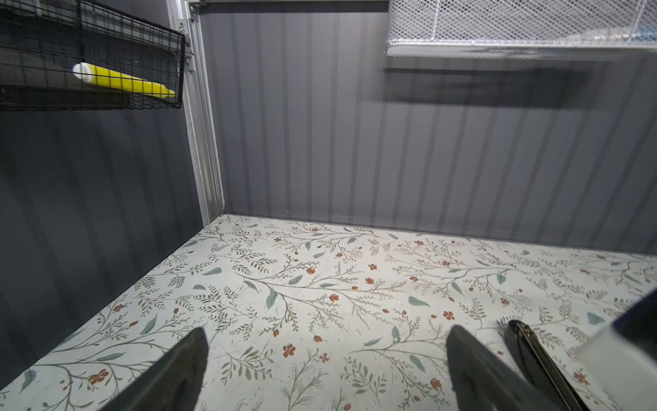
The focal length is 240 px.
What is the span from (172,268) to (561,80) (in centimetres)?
81.1

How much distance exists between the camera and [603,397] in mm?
269

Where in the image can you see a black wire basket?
(93, 54)

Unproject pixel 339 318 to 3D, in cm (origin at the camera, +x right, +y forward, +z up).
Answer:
(1.6, 35.2, -15.3)

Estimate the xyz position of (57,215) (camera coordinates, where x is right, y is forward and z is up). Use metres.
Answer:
(-0.377, 0.332, -0.013)

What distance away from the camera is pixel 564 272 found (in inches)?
18.22

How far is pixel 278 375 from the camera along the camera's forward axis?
27.8cm

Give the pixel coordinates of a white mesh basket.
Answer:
(522, 21)

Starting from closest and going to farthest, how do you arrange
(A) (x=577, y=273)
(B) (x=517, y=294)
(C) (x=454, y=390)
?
(C) (x=454, y=390) → (B) (x=517, y=294) → (A) (x=577, y=273)

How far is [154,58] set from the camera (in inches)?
18.11

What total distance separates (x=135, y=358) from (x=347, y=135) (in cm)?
51.1

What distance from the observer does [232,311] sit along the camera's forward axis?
0.356m

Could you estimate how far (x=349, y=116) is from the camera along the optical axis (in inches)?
21.76

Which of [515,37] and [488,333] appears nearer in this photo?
[488,333]

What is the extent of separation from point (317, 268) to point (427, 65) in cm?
44.3

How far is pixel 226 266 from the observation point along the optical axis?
1.465 ft

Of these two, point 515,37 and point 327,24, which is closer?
point 515,37

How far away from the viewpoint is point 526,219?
0.578m

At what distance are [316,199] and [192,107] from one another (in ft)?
1.186
